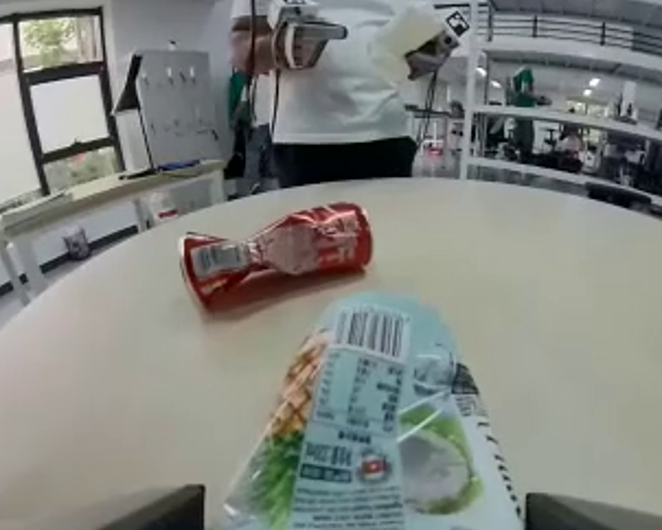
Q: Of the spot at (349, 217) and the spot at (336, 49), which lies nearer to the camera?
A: the spot at (349, 217)
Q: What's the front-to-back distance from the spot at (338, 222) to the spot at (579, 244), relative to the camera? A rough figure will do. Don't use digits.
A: seven centimetres
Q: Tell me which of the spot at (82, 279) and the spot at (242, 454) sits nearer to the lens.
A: the spot at (242, 454)
